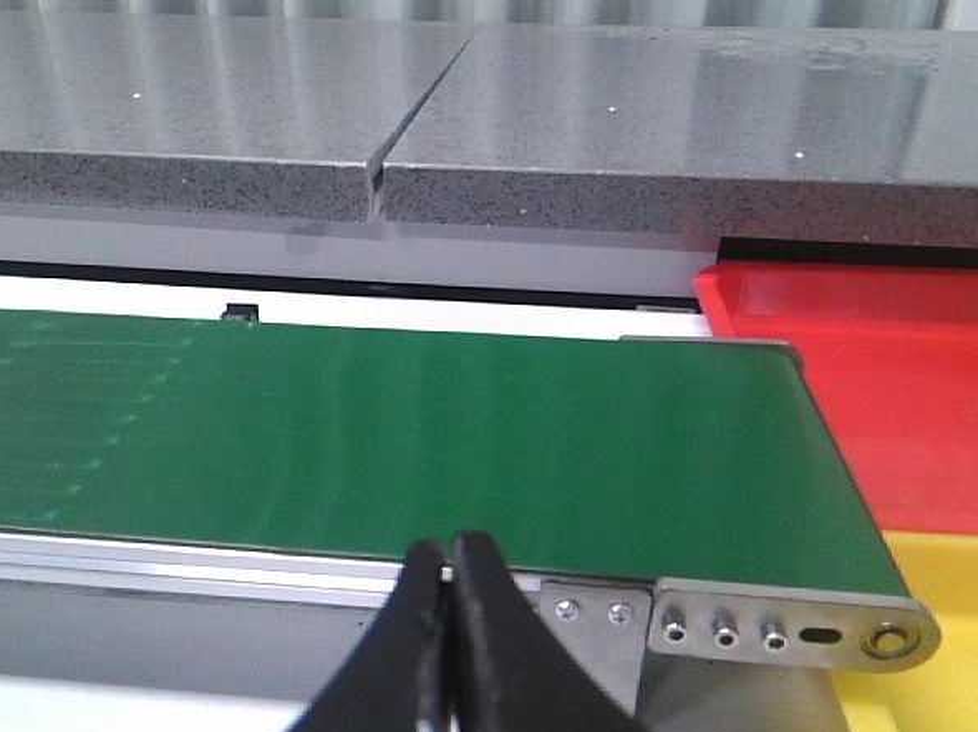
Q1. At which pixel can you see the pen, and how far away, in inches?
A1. There isn't a pen in this view.

Q2. how far to the yellow plastic tray from the fingertips
[inches]
A2. around 10.1 inches

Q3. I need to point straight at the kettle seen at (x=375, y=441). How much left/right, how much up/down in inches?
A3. The camera can't see the kettle from here.

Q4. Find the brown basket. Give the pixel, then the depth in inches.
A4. I don't see the brown basket anywhere in the frame.

